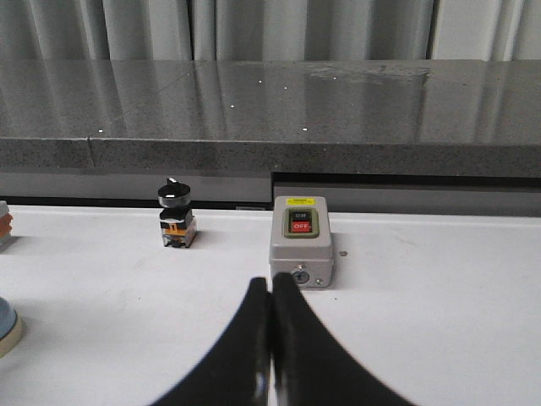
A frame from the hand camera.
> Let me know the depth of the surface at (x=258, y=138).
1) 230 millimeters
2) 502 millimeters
2
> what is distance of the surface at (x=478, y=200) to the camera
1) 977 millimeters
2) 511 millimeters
2
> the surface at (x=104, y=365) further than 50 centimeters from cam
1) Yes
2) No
2
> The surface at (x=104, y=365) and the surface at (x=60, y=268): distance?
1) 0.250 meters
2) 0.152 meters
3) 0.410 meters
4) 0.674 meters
2
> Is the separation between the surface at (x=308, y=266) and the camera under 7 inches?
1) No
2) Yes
1
